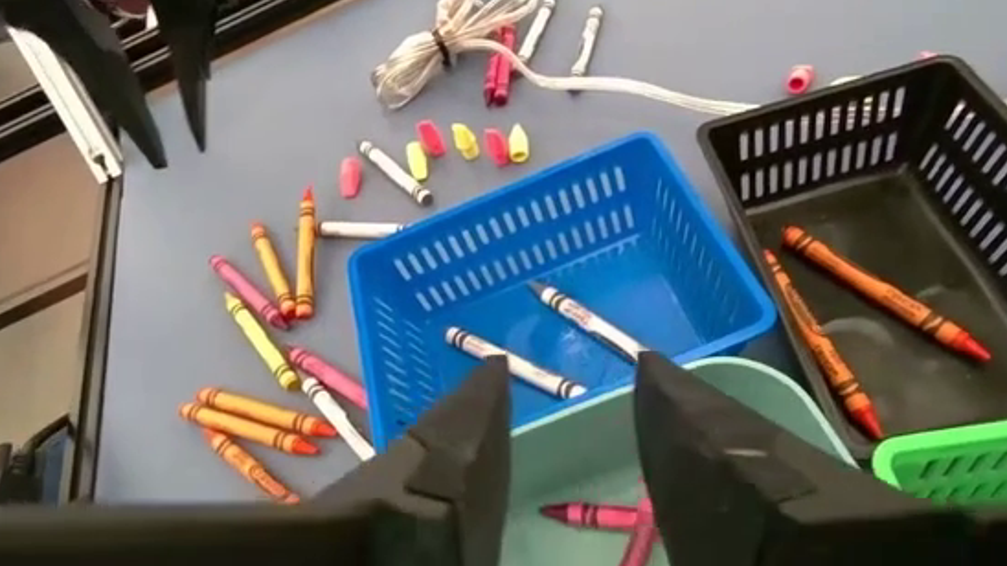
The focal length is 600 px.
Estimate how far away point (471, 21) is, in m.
0.421
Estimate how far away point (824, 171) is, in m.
0.286
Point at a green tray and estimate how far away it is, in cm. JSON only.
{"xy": [967, 465], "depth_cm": 17.8}
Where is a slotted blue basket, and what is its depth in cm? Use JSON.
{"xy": [599, 228], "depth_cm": 29.8}
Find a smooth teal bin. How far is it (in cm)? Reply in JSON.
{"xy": [576, 451], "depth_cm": 22.1}
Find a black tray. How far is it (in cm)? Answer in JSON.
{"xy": [893, 162], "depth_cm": 28.4}
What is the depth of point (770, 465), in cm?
6.4
